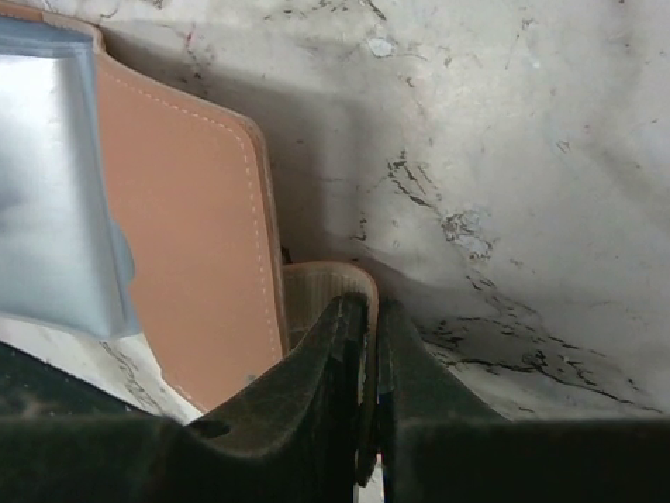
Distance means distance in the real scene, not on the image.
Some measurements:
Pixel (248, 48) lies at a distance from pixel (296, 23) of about 15 millimeters.
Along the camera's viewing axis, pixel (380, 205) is 138 millimeters out.
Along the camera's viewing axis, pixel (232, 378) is 164 millimeters out.
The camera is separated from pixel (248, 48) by 138 millimeters.
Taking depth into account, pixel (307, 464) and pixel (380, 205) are 78 millimeters apart.
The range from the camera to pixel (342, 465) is 106 millimeters.
